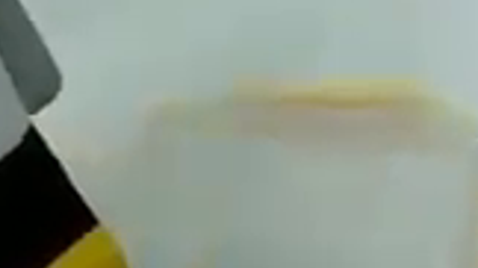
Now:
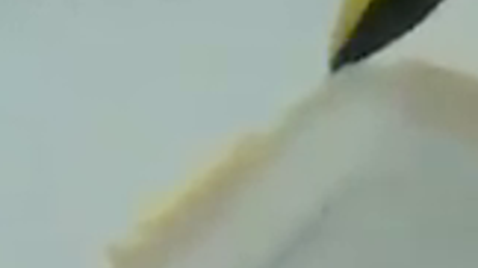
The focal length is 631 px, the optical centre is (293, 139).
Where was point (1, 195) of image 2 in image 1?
out of view
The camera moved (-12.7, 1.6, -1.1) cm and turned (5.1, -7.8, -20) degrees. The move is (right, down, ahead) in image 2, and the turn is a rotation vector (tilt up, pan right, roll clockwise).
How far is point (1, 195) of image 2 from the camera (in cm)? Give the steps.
Match in image 1: out of view, so can't triangulate
Depth by eye ~ 29.6 cm
